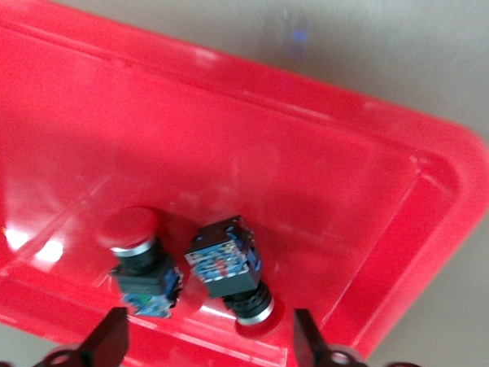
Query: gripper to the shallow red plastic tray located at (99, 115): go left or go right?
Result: Left
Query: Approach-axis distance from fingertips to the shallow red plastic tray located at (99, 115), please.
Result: 3.7cm
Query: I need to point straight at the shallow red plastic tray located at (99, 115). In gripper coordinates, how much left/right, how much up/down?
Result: Left 7.0cm, up 11.0cm
